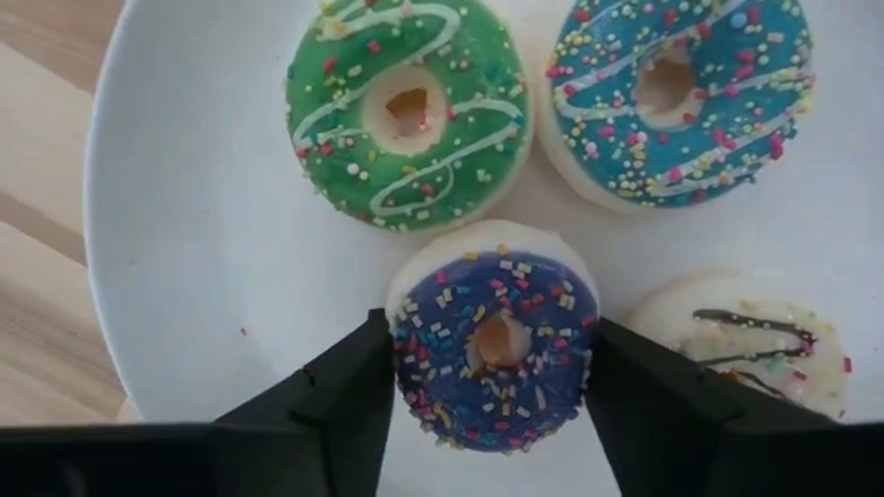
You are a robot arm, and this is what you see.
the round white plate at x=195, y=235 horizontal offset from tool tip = Left by 7 centimeters
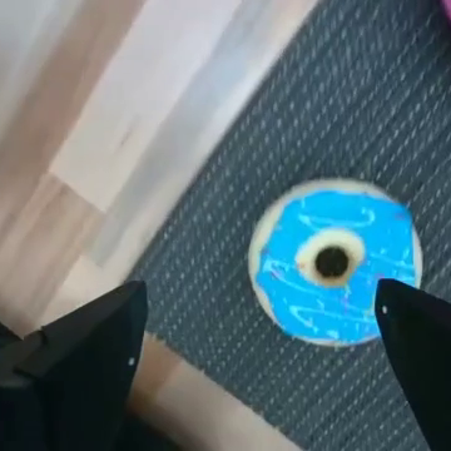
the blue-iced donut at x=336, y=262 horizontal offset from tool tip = Right by 4 centimeters
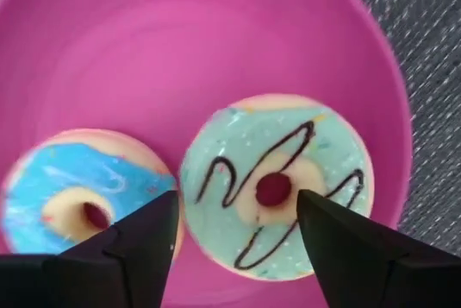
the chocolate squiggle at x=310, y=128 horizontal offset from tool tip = Right by 3 centimeters
